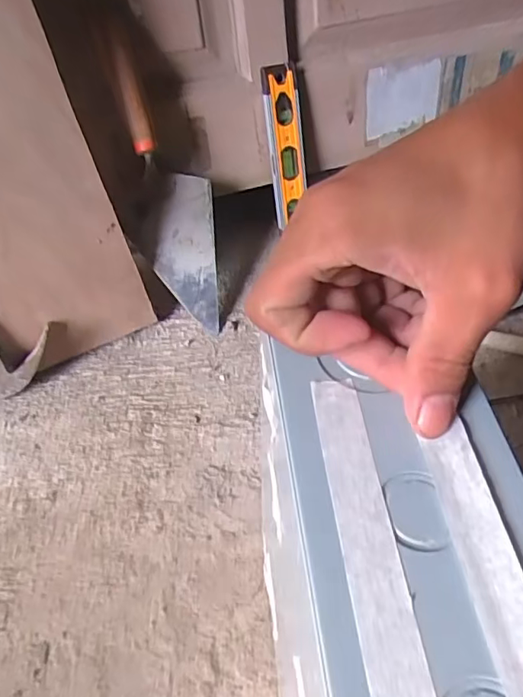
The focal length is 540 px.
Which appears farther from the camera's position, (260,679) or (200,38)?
(200,38)

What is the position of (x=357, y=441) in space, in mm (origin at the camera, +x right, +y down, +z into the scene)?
(35, 34, 197)

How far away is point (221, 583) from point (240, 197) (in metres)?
0.465

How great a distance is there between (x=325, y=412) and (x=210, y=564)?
1.027 feet

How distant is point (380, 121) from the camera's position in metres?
0.706

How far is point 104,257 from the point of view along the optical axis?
22.62 inches

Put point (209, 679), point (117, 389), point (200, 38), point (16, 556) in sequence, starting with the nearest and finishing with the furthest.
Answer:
point (209, 679)
point (16, 556)
point (117, 389)
point (200, 38)

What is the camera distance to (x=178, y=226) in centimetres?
62.7

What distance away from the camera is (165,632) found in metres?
0.429

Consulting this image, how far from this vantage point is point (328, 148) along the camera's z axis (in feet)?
2.311

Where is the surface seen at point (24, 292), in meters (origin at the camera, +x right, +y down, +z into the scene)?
(-0.241, -0.057, 0.550)

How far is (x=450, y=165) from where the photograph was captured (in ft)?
0.556

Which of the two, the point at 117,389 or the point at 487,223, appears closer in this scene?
the point at 487,223

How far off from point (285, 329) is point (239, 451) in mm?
365

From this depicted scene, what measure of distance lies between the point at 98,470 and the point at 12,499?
7.9 cm

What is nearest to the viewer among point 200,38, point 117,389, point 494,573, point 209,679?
point 494,573

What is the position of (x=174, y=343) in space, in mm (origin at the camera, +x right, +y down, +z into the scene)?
(-101, -6, 629)

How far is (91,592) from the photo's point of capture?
44.9 centimetres

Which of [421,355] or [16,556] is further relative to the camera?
[16,556]

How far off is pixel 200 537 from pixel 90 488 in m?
0.117

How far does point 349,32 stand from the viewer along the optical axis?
25.24 inches

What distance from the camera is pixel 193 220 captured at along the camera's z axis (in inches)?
24.81

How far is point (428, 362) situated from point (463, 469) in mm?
39
